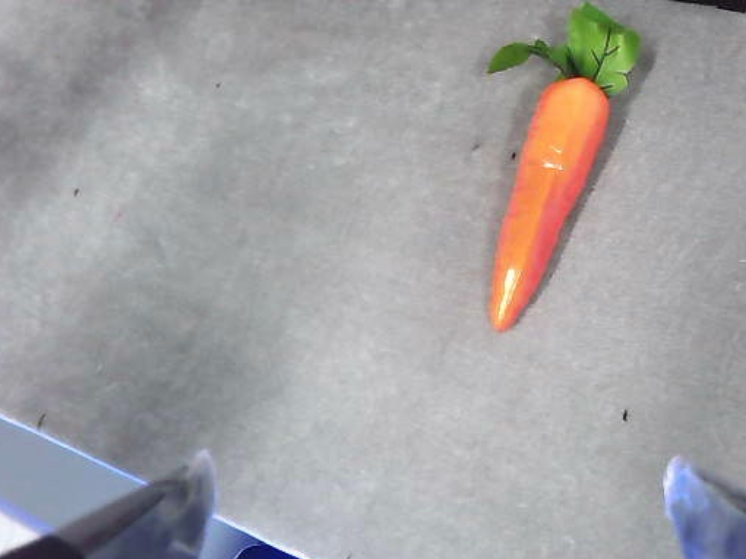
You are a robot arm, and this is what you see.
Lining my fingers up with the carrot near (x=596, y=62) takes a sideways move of 0.083 metres right.
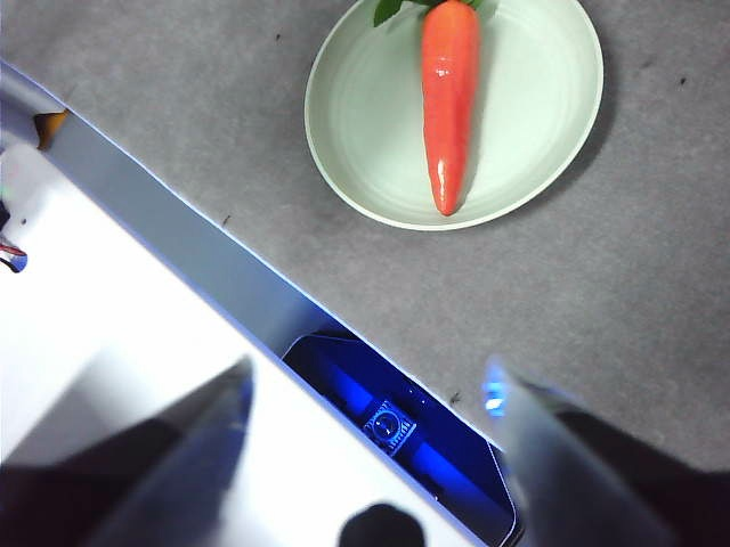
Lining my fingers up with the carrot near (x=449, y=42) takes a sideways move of 0.049 metres right.
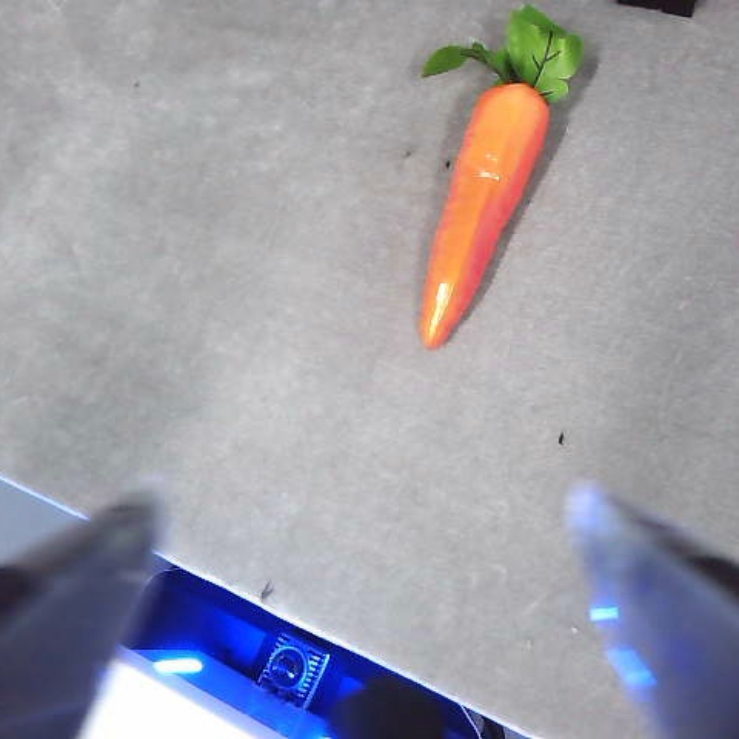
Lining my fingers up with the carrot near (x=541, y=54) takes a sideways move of 0.087 metres right.
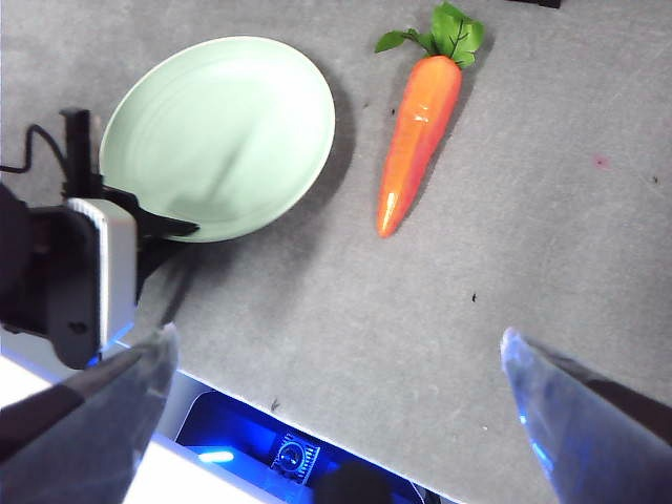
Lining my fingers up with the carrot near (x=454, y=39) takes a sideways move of 0.084 metres right.
